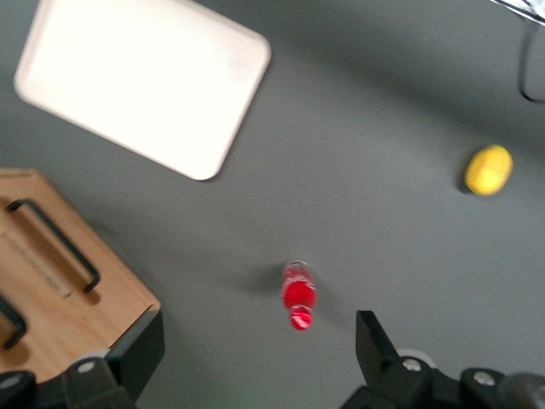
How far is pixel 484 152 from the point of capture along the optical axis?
0.563 metres

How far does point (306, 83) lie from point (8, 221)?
0.501 meters

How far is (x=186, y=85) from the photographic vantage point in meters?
0.569

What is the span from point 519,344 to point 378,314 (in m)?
0.287

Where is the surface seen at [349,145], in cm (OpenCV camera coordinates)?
(13.0, -10.6, 58.3)

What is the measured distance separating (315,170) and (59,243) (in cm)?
43.3

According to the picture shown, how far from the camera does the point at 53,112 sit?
0.575 metres

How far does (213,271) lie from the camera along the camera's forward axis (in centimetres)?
61.6

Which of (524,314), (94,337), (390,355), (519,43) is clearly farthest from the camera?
(524,314)

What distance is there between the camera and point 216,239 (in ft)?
1.995

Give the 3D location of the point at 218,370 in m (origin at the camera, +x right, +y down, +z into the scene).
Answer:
(-0.115, 0.327, 0.644)

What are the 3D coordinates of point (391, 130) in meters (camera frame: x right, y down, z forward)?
(0.203, -0.131, 0.579)

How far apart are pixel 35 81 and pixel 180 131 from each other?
10.50 inches

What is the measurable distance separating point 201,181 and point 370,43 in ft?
1.243

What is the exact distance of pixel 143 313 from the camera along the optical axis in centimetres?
58.3

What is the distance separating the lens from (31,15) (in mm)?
552

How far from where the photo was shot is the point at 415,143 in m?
0.582

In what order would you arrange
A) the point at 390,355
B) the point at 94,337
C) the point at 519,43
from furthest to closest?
the point at 519,43, the point at 94,337, the point at 390,355

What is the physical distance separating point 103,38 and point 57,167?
0.792 ft

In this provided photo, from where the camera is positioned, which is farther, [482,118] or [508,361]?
[508,361]

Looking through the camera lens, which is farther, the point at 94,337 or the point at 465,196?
the point at 465,196

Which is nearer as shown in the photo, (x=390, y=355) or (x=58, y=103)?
(x=390, y=355)

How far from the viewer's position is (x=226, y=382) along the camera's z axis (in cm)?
64.7
